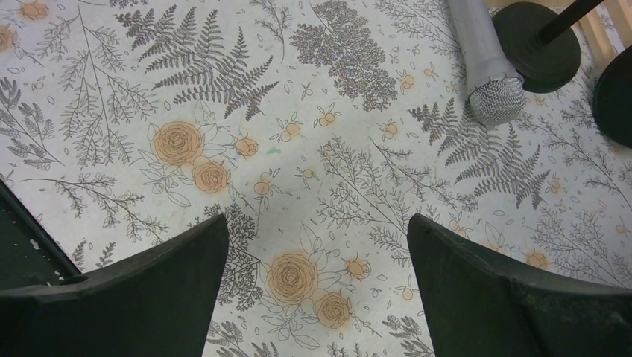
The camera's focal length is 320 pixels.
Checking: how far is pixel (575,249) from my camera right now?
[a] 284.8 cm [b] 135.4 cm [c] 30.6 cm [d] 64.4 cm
[c]
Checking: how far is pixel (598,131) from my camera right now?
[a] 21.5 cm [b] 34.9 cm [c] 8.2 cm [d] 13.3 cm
[b]
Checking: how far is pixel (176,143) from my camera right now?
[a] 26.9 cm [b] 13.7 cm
[a]
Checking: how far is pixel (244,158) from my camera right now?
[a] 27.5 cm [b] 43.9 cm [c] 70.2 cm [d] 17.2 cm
[a]
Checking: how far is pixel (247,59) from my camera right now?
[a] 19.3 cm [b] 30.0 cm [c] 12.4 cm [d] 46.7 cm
[b]
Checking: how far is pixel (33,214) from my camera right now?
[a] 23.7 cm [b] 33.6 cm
[a]
